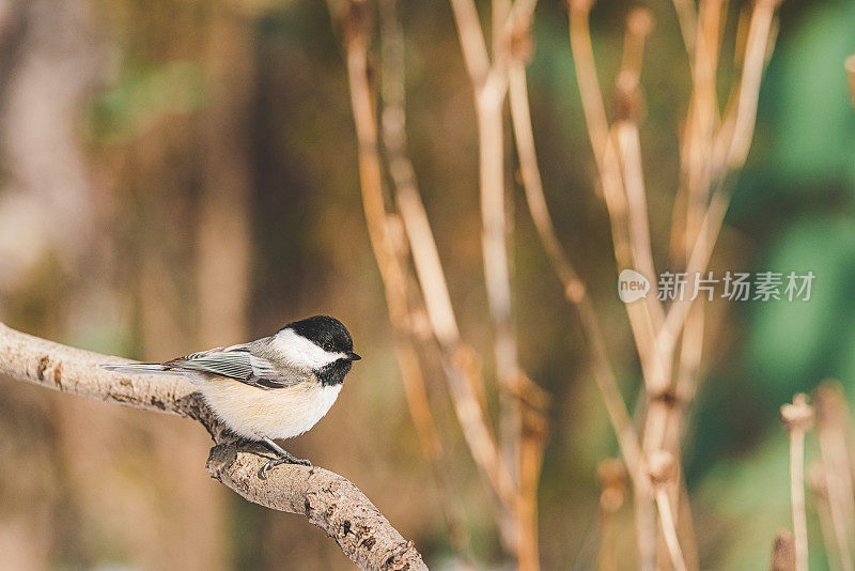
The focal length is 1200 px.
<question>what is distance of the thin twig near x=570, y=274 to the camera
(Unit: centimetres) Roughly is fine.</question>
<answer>Depth: 75 centimetres.</answer>
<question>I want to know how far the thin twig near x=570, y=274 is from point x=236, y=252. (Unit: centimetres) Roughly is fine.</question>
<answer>Best guess: 30 centimetres.</answer>
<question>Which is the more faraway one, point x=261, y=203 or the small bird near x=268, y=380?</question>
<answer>Point x=261, y=203 is further.</answer>
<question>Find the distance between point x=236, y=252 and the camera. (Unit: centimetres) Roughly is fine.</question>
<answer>Roughly 94 centimetres from the viewpoint.</answer>
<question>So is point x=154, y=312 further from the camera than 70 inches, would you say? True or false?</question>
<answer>false</answer>
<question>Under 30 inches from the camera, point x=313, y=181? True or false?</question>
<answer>false</answer>
